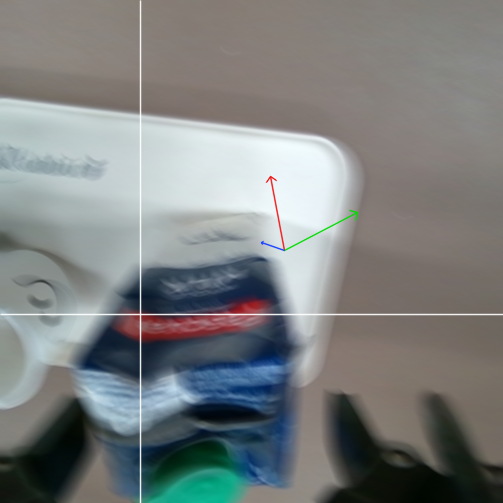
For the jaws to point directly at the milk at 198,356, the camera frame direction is up.
